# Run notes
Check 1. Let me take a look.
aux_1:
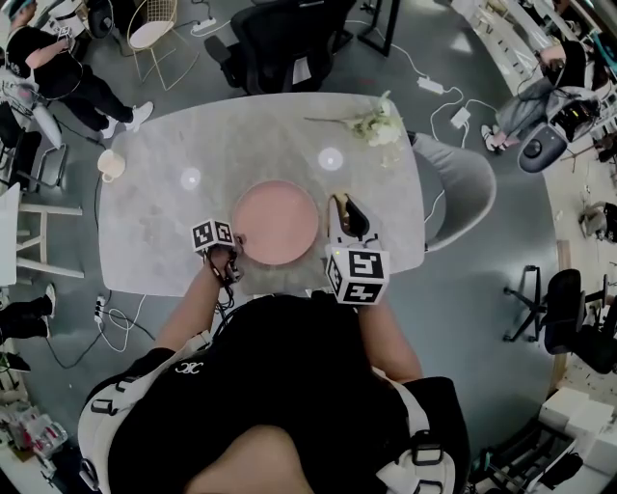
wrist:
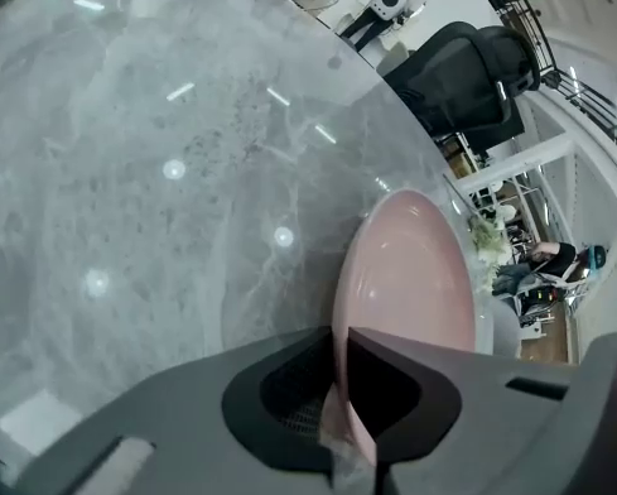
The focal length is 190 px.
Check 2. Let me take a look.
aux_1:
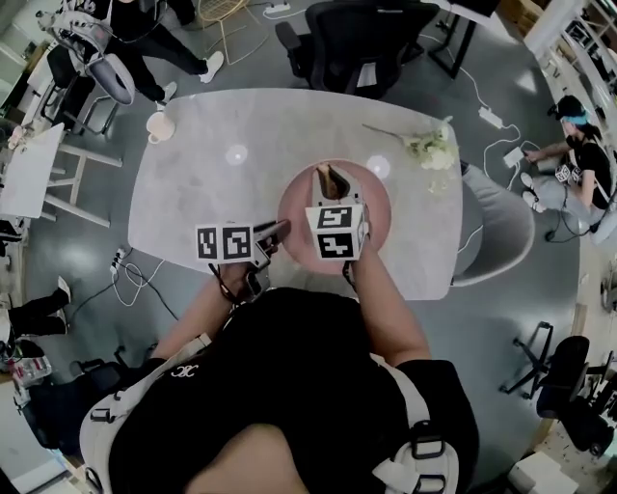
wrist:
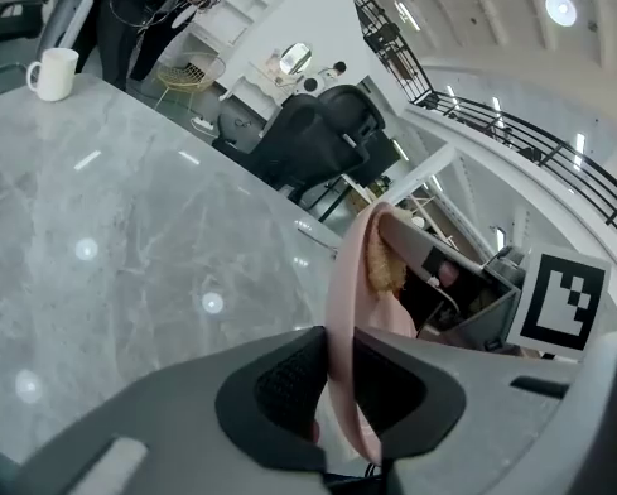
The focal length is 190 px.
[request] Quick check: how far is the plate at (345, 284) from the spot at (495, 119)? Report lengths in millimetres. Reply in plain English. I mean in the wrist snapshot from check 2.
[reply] The actual distance between the plate at (345, 284) and the spot at (495, 119) is close to 4523 millimeters.
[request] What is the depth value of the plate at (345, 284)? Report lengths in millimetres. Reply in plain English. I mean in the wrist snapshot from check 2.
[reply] The plate at (345, 284) sits 107 millimeters from the camera.
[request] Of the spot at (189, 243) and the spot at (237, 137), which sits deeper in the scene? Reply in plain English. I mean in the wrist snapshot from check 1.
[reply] Between the spot at (189, 243) and the spot at (237, 137), the greater distance from the camera belongs to the spot at (237, 137).
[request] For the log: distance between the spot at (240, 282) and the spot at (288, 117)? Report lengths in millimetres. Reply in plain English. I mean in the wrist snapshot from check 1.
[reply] The spot at (240, 282) and the spot at (288, 117) sit about 142 millimeters from each other.
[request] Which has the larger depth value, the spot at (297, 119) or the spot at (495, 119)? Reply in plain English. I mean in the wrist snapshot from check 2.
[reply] Comparing the spot at (495, 119) and the spot at (297, 119), the more distant object is the spot at (495, 119).
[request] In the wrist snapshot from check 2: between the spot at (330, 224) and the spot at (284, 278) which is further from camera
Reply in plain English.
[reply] Of the spot at (330, 224) and the spot at (284, 278), the one sitting further away is the spot at (330, 224).
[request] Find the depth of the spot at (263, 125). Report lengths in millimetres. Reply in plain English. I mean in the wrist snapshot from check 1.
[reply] From the lens, the spot at (263, 125) is about 133 millimeters away.
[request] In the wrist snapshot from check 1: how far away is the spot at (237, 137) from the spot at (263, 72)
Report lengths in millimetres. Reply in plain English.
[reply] Measured in 3D, the distance from the spot at (263, 72) to the spot at (237, 137) is 97 millimeters.
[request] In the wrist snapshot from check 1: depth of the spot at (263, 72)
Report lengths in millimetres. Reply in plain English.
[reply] By my estimate, the spot at (263, 72) is 144 millimeters from the camera.
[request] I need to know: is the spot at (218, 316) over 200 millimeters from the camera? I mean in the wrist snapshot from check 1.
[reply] No.
